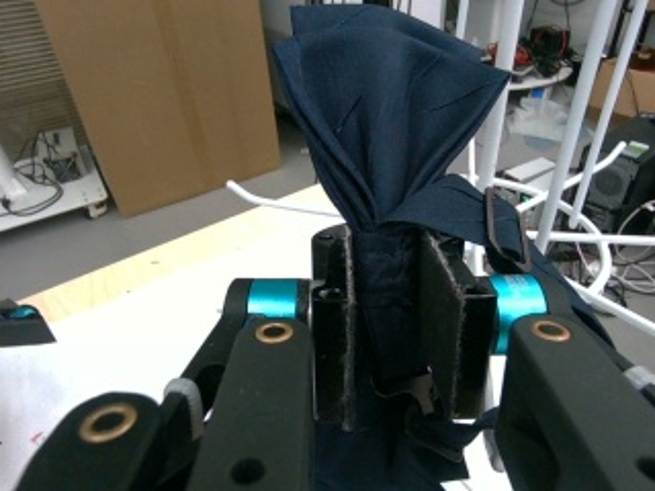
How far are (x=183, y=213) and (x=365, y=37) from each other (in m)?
1.942

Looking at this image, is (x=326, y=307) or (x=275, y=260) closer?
(x=326, y=307)

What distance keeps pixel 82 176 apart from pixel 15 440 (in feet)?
6.363

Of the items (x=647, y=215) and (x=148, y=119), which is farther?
(x=148, y=119)

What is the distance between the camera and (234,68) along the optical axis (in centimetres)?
185.4

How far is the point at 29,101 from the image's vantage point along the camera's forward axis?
83.01 inches

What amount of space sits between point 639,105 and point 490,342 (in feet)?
8.175

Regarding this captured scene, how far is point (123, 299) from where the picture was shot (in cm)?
47.2

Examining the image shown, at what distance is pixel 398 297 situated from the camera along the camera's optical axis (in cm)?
10.3

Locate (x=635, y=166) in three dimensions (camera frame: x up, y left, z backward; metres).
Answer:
(0.222, -0.867, -1.221)

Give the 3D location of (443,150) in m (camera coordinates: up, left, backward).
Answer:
(0.021, -0.026, -0.099)

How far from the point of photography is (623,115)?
2.090 meters

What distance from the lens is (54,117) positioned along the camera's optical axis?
219.2cm

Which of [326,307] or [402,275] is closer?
[326,307]

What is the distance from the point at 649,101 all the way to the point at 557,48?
2.862ft

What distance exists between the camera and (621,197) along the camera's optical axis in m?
1.291

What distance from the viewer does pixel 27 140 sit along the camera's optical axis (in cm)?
217.0

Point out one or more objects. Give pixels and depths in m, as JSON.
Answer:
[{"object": "folded cloth", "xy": [396, 134], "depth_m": 0.096}]
